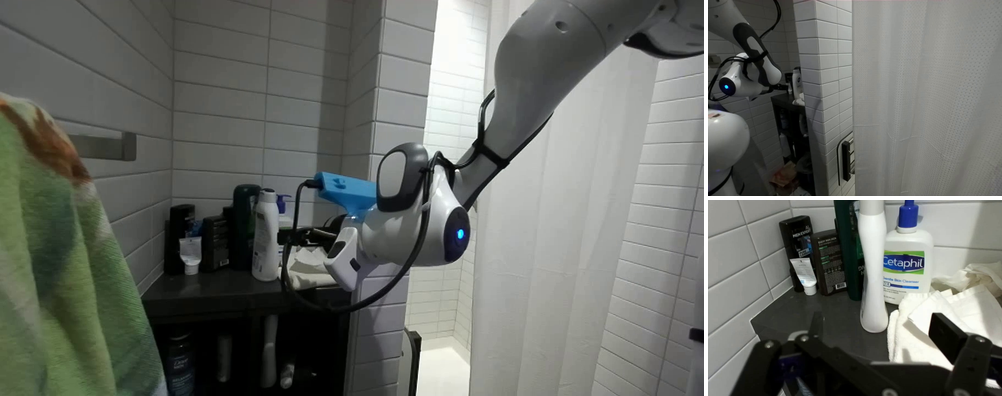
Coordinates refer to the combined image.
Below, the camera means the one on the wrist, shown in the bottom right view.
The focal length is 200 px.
Question: Quick question, how long is the small tube near (806, 276)?
Answer: Roughly 9.0 centimetres at its longest.

Question: Please determine how far apart the dark green bottle near (853, 254) and the tall white bottle near (874, 268) are.
Answer: approx 10.0 centimetres

Question: Which of the two, the tall white bottle near (874, 268) or the Cetaphil pump bottle near (905, 265), is further from the camera?
Answer: Probably the Cetaphil pump bottle.

